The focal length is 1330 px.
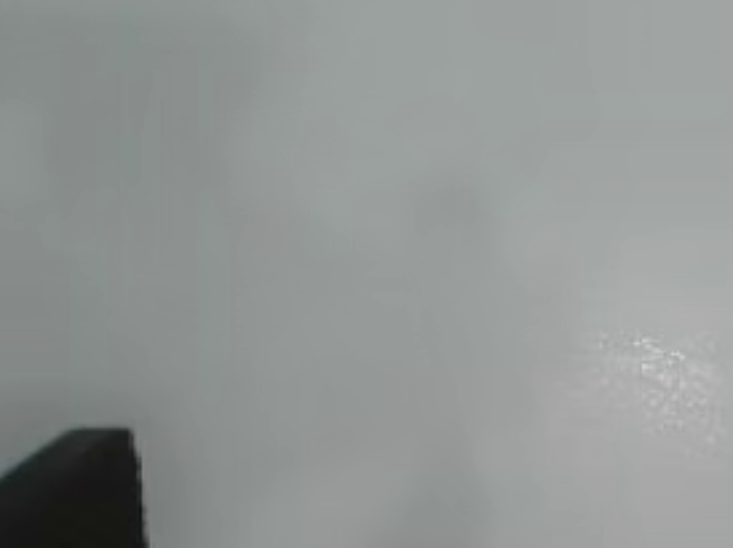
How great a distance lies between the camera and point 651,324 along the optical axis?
0.372 meters

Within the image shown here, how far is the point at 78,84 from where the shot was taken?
1.378 feet

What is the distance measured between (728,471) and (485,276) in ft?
0.284

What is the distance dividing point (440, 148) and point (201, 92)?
7.5 centimetres

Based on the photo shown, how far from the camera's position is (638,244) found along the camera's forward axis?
0.383 metres

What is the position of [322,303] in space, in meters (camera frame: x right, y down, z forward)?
(-0.012, 0.008, 0.384)

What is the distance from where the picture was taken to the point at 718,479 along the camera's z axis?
0.353m

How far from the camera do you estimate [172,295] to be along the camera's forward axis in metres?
0.389

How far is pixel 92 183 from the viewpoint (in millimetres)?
406

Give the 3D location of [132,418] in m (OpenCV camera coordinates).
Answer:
(-0.061, 0.038, 0.375)

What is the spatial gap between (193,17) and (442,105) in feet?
0.277

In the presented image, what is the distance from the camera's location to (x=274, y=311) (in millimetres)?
384

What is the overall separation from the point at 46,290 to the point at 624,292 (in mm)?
162

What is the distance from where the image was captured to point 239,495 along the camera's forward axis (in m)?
0.364

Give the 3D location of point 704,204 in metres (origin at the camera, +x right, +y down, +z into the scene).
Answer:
(0.099, -0.020, 0.386)

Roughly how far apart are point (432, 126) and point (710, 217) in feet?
0.289

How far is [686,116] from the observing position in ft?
1.307
